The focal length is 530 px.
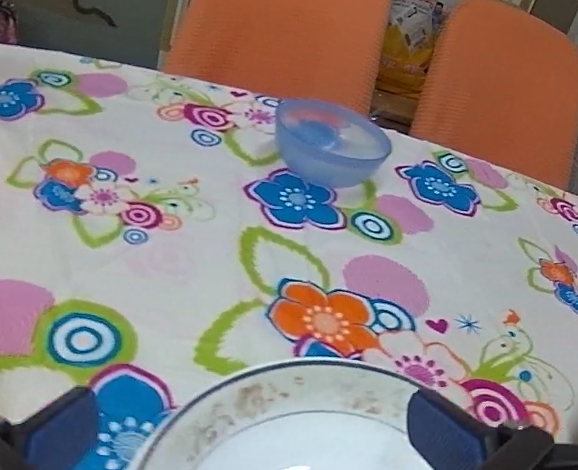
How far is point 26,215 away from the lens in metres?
0.309

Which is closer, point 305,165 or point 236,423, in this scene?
point 236,423

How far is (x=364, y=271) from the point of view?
0.360m

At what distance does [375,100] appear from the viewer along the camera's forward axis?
4.036 feet

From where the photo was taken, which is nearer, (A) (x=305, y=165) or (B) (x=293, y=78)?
(A) (x=305, y=165)

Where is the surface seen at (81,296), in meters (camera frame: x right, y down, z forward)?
(-0.114, 0.033, 0.274)

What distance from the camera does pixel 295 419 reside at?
8.87 inches

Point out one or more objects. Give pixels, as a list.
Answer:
- small blue bowl (333, 143)

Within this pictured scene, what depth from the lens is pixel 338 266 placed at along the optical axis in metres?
0.358

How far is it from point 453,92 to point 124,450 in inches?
35.97

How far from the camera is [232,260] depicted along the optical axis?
33.1 cm

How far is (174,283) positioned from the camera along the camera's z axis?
30.2 cm

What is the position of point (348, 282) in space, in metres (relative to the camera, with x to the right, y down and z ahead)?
(0.039, 0.031, 0.347)

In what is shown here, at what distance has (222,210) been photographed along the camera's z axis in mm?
371

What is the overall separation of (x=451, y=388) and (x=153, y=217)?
0.722ft

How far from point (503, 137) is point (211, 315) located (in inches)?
34.54

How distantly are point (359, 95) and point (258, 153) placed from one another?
0.514m

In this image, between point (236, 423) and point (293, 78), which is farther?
point (293, 78)
